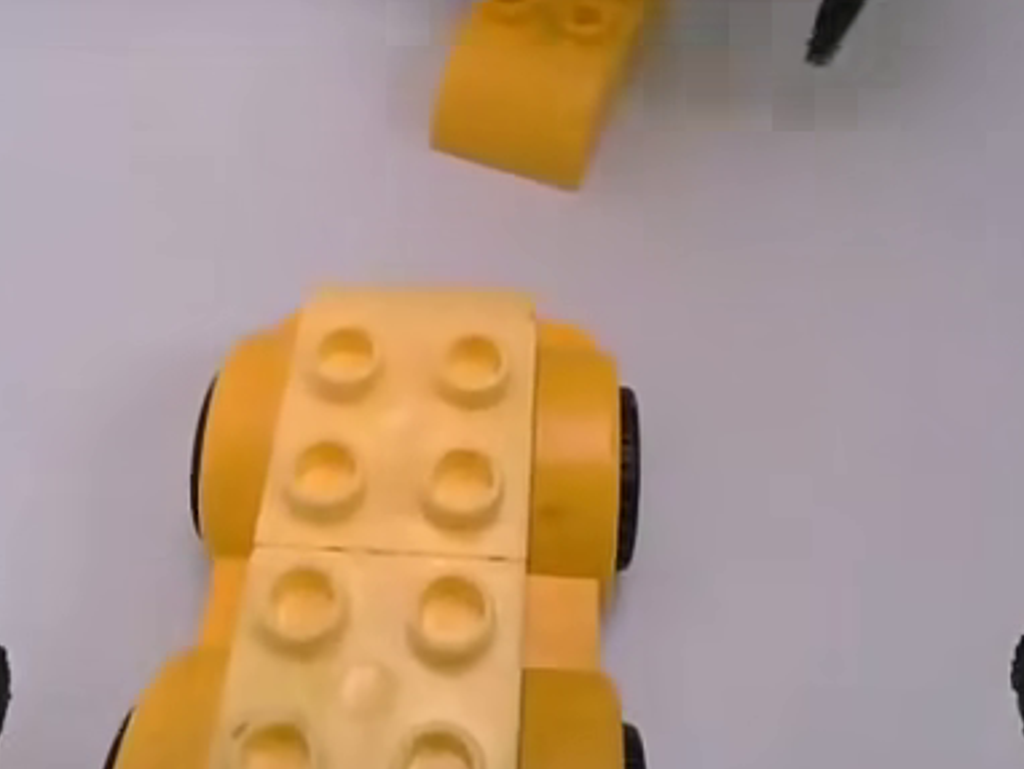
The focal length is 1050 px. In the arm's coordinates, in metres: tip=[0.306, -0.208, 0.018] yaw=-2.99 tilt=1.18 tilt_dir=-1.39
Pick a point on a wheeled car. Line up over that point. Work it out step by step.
Wheeled car: at (390, 660)
Spot straight below the gripper: (510, 715)
Gap right in the picture ≈ -0.013 m
Gap up in the picture ≈ 0.006 m
Picture right, in the arm's axes = (cos(yaw), sin(yaw)) = (cos(-2.99), sin(-2.99)) = (-0.989, -0.151)
Picture up, in the arm's axes = (-sin(yaw), cos(yaw)) = (0.151, -0.989)
Move = gap right × picture right + gap up × picture up = -0.013 × (-0.989, -0.151) + 0.006 × (0.151, -0.989) = (0.014, -0.004) m
Goal = tip + move = (0.306, -0.208) + (0.014, -0.004) = (0.320, -0.212) m
Distance to move = √(0.014² + (-0.004)²) = 0.015 m
Already lined up (within 0.02 m)? 0.015 < 0.02, so yes
